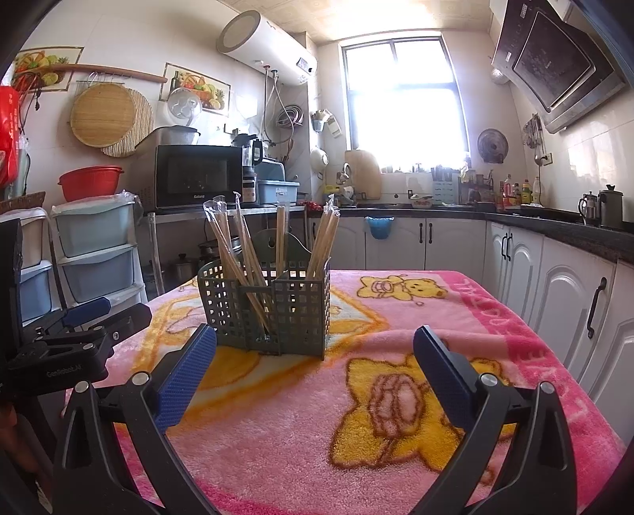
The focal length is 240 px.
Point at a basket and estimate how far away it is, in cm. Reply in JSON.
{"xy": [300, 315], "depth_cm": 29.4}
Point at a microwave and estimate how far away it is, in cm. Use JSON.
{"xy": [172, 178], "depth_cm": 80.2}
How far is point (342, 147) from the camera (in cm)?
211.2
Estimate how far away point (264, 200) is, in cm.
144.0
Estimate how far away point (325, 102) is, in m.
2.07
